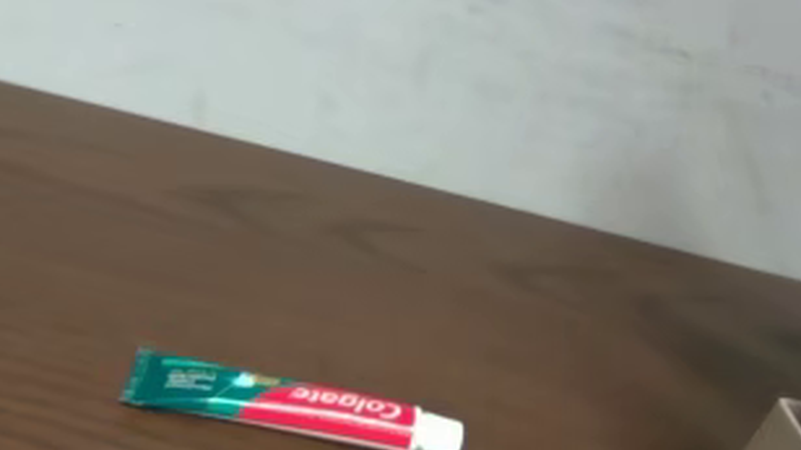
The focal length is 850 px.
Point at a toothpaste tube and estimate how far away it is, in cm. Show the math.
Pixel: (188, 386)
Edges: (132, 375), (460, 443)
Span in the image = √((460 − 132)² + (443 − 375)²) = 335 px
Physical span ≈ 14.6 cm
Depth = focal length × physical span / span in the image = 850 × 14.6 / 335 = 37.0 cm
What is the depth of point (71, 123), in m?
0.574
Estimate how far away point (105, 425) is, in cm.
34.7
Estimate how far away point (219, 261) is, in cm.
47.2
